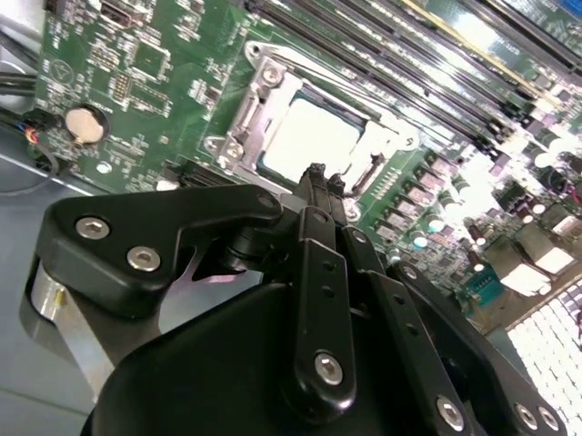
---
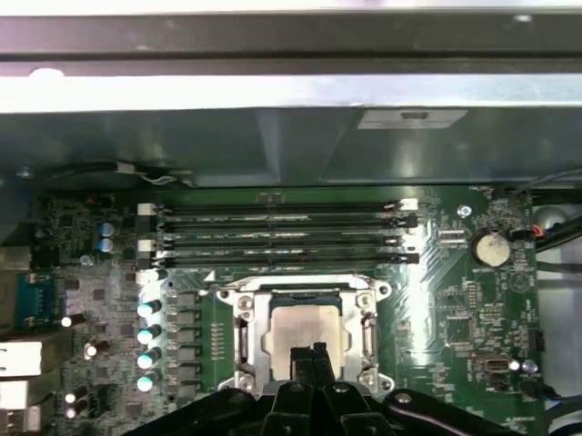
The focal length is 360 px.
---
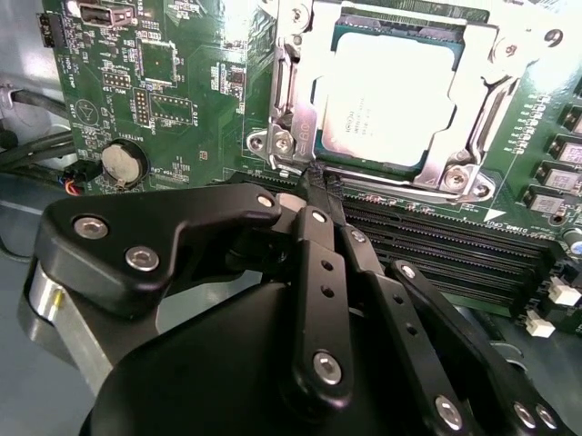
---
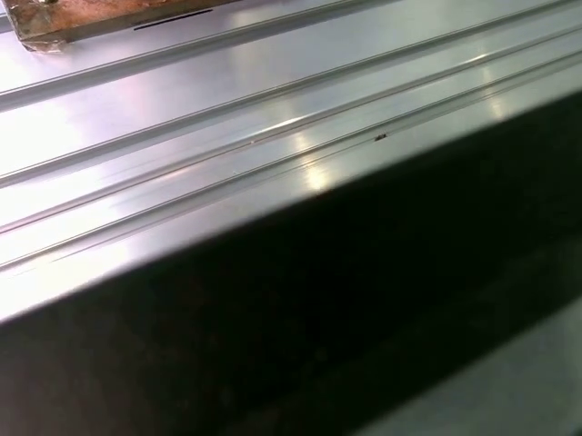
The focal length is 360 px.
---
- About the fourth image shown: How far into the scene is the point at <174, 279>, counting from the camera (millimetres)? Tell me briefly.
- It's 175 millimetres away.
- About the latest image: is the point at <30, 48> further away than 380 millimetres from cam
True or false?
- false
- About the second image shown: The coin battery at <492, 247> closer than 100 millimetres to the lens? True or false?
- false
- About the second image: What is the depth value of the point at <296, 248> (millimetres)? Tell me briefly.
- 215 millimetres, roughly.
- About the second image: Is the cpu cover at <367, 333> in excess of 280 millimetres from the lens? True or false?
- false
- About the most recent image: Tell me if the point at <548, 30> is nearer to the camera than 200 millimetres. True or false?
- false
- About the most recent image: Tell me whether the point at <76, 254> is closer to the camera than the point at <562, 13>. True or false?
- true
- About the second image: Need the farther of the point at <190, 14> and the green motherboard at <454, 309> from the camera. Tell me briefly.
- Farther: the green motherboard at <454, 309>
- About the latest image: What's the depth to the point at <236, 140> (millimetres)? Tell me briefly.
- Estimated at 201 millimetres.
